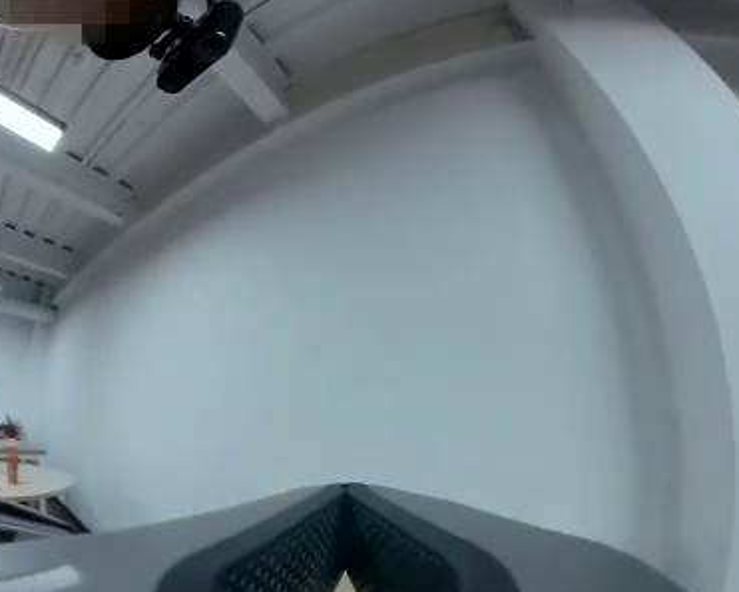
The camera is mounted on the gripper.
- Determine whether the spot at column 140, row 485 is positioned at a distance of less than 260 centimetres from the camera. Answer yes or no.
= yes
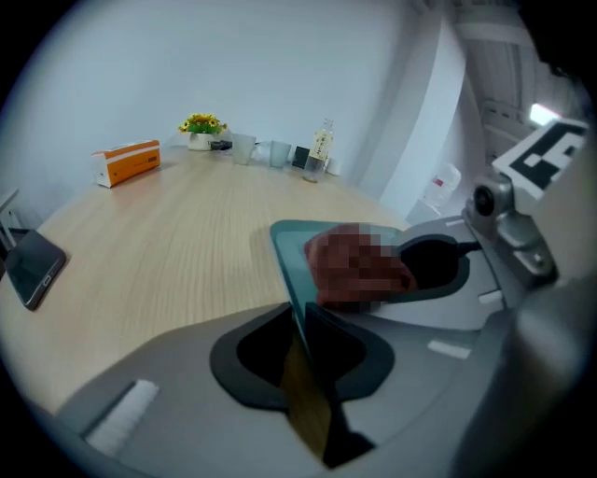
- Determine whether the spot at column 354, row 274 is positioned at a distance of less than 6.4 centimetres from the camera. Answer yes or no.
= no
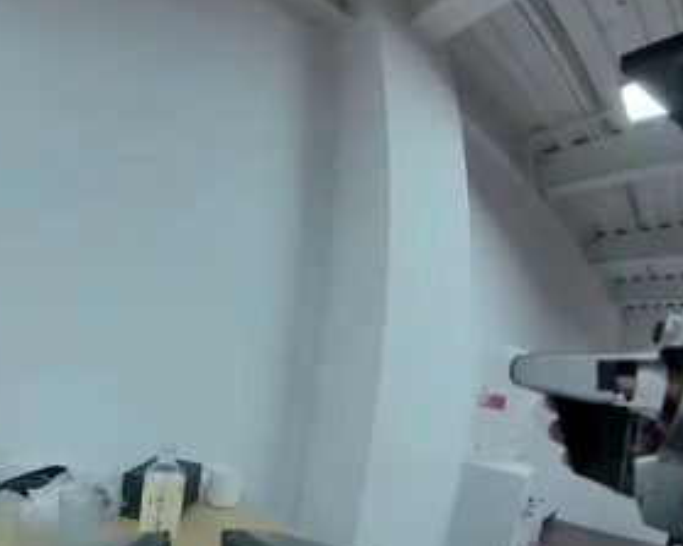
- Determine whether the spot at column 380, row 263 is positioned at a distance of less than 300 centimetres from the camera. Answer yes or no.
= yes
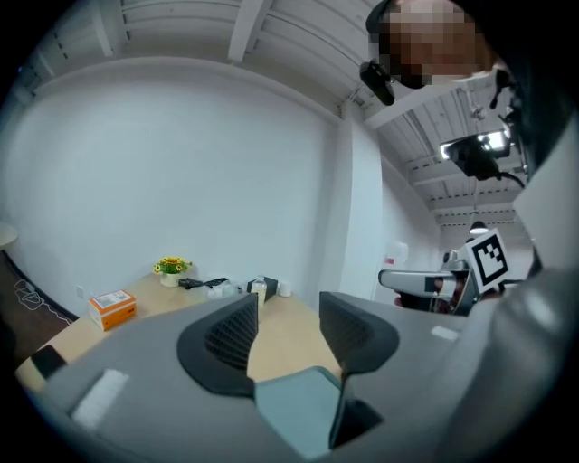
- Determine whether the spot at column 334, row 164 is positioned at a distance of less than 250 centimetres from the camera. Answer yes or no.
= yes
